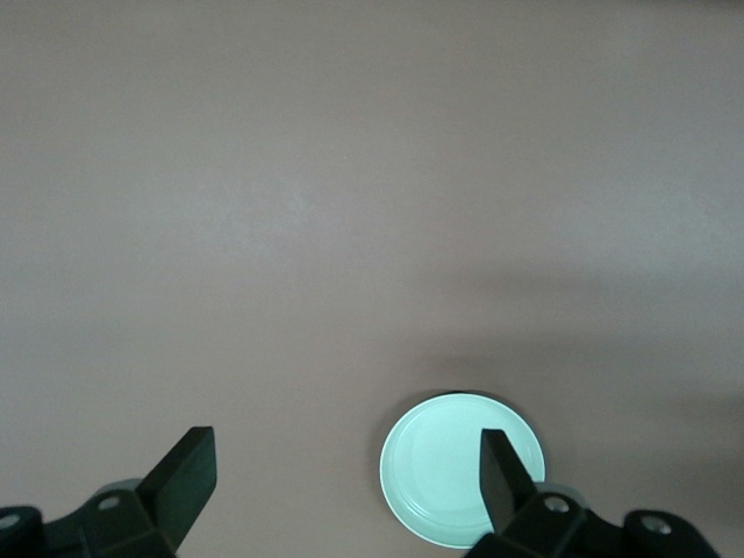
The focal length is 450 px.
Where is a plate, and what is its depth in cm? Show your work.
Pixel: (430, 459)
Edge pixels: (399, 520), (511, 410)
Size in pixels = sqrt((511 - 399)^2 + (520 - 410)^2) = 157 px
Physical size ≈ 18.6 cm
Depth = focal length * physical size / size in pixels = 450 * 18.6 / 157 = 53.3 cm
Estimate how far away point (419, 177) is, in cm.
52.1
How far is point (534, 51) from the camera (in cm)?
50.7
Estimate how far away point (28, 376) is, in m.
0.563
